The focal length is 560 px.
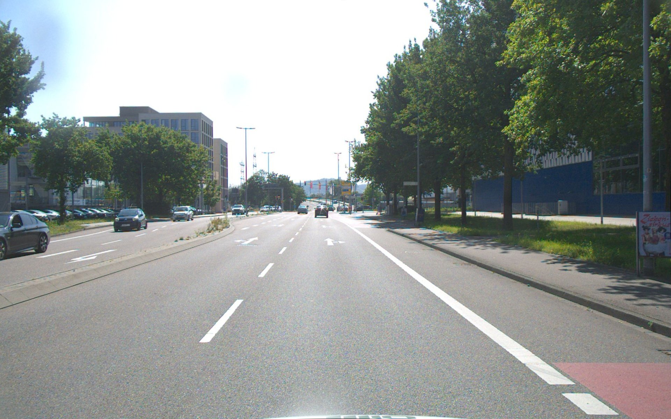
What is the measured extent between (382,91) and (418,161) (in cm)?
857

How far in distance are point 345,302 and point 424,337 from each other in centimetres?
266

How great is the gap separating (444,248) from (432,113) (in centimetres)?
1436

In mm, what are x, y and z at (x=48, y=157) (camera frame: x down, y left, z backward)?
(-3969, 25111, -48473)

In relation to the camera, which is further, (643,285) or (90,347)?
(643,285)

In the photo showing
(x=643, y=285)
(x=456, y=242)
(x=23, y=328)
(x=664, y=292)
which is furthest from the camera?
(x=456, y=242)

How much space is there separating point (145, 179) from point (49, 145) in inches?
700

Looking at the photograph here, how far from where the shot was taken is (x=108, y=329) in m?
7.02

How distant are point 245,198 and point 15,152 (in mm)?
35202

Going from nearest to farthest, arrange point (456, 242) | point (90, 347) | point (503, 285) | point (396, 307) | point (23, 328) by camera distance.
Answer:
point (90, 347) → point (23, 328) → point (396, 307) → point (503, 285) → point (456, 242)

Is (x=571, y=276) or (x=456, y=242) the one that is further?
(x=456, y=242)

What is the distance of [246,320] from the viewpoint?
772cm

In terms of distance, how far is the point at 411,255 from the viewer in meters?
18.2

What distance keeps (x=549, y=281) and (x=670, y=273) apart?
2375 millimetres

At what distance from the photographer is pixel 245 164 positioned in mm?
68329

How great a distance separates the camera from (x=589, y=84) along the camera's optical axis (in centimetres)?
1895

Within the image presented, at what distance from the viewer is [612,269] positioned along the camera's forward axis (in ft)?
40.9

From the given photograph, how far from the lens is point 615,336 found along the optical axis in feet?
22.5

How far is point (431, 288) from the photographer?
1087 cm

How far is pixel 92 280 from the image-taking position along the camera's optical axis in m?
11.4

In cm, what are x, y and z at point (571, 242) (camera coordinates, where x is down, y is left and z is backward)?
(120, -800, -1958)

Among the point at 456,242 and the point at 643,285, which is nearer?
the point at 643,285

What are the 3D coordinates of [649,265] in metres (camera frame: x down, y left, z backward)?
(1.15, -6.24, -11.40)
